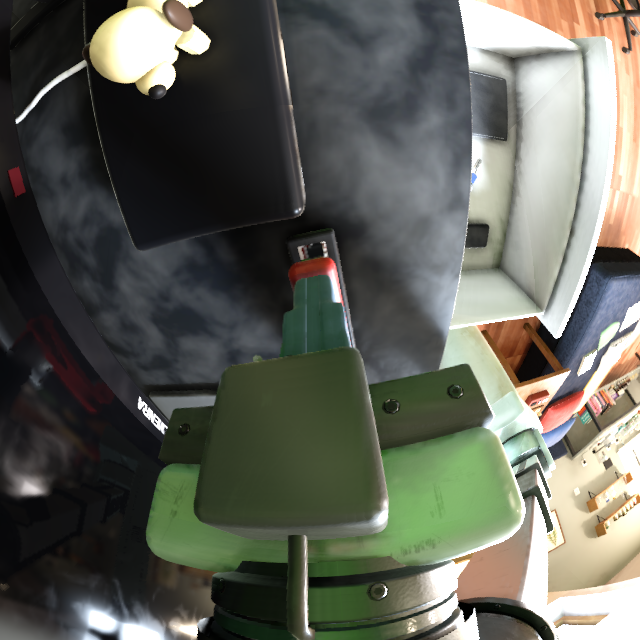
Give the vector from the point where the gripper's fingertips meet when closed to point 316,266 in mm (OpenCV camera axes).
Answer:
(0, -17, -6)

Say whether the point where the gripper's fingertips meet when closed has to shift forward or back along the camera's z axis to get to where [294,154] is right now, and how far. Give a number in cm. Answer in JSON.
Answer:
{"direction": "back", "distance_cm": 3.0}

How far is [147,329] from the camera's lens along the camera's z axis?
24.8 cm

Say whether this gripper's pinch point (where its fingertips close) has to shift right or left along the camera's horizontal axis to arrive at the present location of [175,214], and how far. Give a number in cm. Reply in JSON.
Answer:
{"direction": "left", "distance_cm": 8.4}

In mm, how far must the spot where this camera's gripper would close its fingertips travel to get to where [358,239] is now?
73

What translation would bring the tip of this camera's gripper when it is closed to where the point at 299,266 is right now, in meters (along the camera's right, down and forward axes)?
(-0.010, -0.017, -0.004)

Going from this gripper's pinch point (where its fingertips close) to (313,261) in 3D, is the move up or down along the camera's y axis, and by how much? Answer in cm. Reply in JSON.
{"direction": "up", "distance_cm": 2.0}

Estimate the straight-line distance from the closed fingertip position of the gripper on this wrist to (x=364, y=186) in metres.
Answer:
0.089

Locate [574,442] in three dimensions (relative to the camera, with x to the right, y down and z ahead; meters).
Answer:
(3.139, 1.511, 2.105)

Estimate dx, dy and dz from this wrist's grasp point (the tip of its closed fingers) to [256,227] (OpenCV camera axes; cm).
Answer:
(-4.6, -5.5, 3.5)

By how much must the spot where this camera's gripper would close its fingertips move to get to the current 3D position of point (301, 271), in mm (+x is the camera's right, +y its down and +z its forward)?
(-9, -14, -5)

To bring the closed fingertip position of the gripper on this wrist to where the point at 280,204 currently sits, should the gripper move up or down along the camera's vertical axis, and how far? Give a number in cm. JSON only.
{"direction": "up", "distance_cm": 5.1}

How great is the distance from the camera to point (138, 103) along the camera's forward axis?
0.309 feet

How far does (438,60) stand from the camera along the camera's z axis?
115mm

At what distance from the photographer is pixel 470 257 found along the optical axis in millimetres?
455

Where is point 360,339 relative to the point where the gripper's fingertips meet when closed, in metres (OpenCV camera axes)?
(0.041, 0.032, 0.109)

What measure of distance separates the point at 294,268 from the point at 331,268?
0.069 ft

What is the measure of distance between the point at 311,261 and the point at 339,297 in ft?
0.093

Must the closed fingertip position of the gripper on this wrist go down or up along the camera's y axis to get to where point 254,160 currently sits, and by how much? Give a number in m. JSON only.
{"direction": "up", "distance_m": 0.071}
